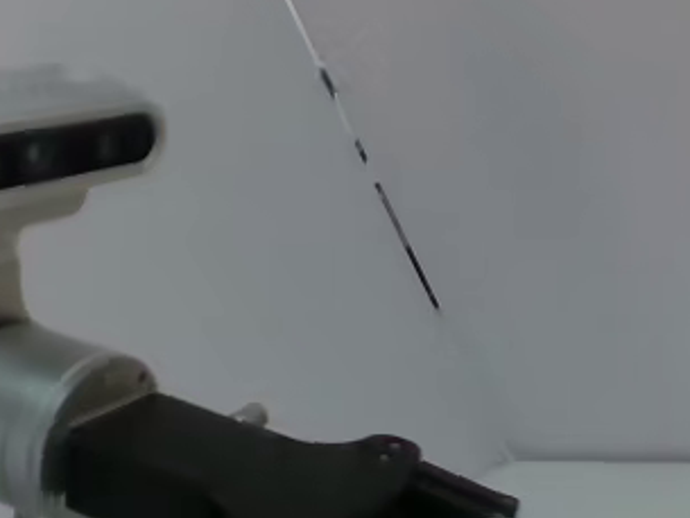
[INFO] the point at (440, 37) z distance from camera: 89.2 cm
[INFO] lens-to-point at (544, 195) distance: 87.5 cm
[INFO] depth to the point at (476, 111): 89.5 cm
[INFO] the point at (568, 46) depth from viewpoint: 79.5 cm
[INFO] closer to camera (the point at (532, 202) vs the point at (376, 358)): the point at (532, 202)
